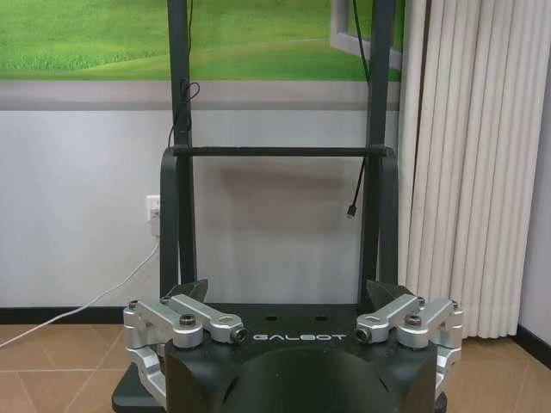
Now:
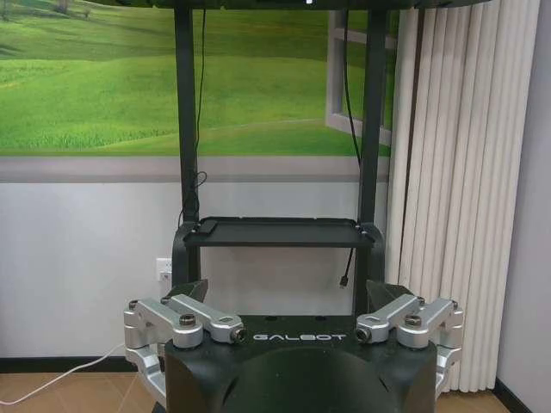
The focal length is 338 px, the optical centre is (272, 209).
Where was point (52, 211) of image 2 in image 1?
[32, 143]
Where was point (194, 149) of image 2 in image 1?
[186, 62]
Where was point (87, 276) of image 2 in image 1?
[71, 217]
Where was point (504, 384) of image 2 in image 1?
[527, 329]
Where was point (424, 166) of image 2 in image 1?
[440, 81]
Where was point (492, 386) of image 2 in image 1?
[513, 333]
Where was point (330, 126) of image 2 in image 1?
[335, 47]
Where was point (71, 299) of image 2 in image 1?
[54, 243]
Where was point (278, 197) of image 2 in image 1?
[279, 127]
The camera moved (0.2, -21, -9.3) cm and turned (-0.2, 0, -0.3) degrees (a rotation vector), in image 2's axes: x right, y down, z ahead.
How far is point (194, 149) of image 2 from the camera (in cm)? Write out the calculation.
In image 1: (186, 62)
Lens distortion: small
Without the rotation = (186, 62) rotated by (0.2, 0, 0.3) degrees = (187, 60)
Shift in y = 60 - 149 = -89 px
Pixels from centre = 60 - 209 = -149 px
Depth = (focal length · move down - pixels from centre · move ahead) / shift = (338 · (-21) - (-149) · (-9.3)) / (-89) = (-7098 - 1385.7) / (-89) = -8483.7 / (-89) = 95.3 cm
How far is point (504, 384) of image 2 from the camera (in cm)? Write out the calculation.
In image 1: (527, 329)
Lens distortion: small
Without the rotation = (527, 329) rotated by (0.2, 0, 0.3) degrees = (526, 329)
Shift in y = 329 - 384 = -55 px
Pixels from centre = 329 - 209 = 120 px
Depth = (focal length · move down - pixels from centre · move ahead) / shift = (338 · (-21) - 120 · (-9.3)) / (-55) = (-7098 - (-1116)) / (-55) = -5982 / (-55) = 108.8 cm
